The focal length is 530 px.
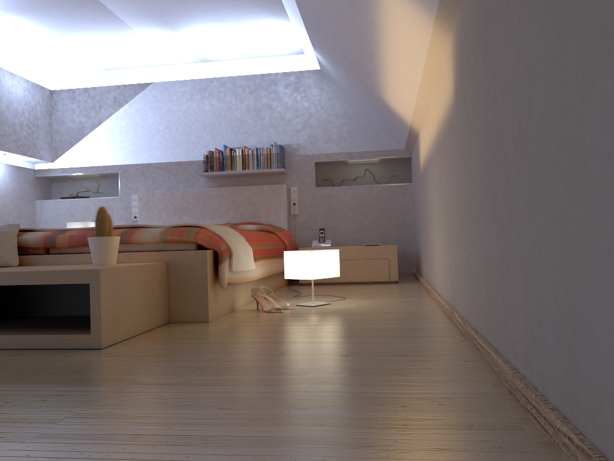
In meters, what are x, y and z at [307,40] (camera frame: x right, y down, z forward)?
(0.01, -1.75, 4.90)

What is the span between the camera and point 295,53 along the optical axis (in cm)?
564

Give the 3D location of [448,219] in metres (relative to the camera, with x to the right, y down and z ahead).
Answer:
(0.69, -0.05, 2.61)

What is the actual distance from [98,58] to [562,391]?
574 cm

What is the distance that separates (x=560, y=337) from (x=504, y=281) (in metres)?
0.45

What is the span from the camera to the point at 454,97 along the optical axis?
2238mm

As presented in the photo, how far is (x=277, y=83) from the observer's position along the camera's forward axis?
5.70m

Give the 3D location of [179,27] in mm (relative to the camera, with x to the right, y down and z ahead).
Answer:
(-1167, -1858, 4868)

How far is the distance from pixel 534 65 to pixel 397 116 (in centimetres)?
344

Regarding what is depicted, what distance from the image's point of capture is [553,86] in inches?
38.3

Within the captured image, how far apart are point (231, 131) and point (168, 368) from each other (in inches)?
172

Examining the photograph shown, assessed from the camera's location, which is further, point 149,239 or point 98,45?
point 98,45

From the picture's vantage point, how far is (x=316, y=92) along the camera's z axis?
5.64 metres

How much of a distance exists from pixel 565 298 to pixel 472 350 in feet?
2.95

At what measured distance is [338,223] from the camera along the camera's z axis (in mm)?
5584

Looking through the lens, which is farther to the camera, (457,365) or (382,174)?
(382,174)

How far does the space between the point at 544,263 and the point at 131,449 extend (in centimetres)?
88

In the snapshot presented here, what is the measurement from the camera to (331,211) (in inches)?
220

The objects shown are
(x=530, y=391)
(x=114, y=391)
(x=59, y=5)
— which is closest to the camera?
(x=530, y=391)

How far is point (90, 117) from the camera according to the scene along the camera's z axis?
236 inches

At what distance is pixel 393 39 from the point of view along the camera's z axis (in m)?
2.92

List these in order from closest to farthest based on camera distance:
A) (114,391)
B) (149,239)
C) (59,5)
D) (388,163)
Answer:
(114,391)
(149,239)
(59,5)
(388,163)

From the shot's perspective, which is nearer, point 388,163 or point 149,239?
point 149,239
